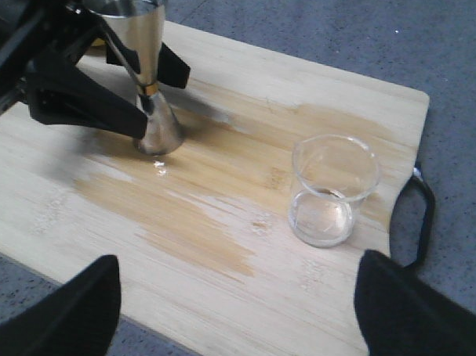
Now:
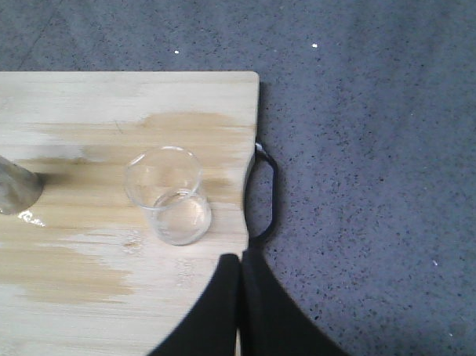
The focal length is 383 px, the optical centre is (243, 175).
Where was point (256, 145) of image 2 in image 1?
[413, 169]
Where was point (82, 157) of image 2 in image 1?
[227, 123]
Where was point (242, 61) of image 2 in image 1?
[407, 80]
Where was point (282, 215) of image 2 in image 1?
[427, 255]
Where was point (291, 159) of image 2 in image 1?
[447, 197]
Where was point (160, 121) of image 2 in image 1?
[312, 112]
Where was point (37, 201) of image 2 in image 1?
[175, 150]
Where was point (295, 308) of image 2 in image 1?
on the gripper
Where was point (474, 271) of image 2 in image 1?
out of view
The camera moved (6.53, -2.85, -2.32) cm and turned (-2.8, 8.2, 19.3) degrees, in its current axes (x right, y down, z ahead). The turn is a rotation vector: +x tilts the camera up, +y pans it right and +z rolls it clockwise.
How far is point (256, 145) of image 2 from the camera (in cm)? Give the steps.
In image 1: (413, 169)
Lens distortion: small
Without the rotation = (413, 169) rotated by (2.8, -8.2, -19.3) degrees = (339, 107)
Shift in x = 339 - 256 = 83 px
Pixels from centre = 339 - 243 = 96 px
Depth = (focal length * move right - pixels from centre * move ahead) / shift = (383 * 6.53 - 96 * (-2.32)) / 83 = (2500.99 - (-222.72)) / 83 = 2723.71 / 83 = 32.8 cm
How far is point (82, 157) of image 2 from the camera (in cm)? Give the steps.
In image 1: (227, 123)
Lens distortion: small
Without the rotation = (227, 123) rotated by (2.8, -8.2, -19.3) degrees = (152, 121)
Shift in x = 152 - 82 = 70 px
Pixels from centre = 152 - 243 = -91 px
Depth = (focal length * move right - pixels from centre * move ahead) / shift = (383 * 6.53 - (-91) * (-2.32)) / 70 = (2500.99 - 211.12) / 70 = 2289.87 / 70 = 32.7 cm
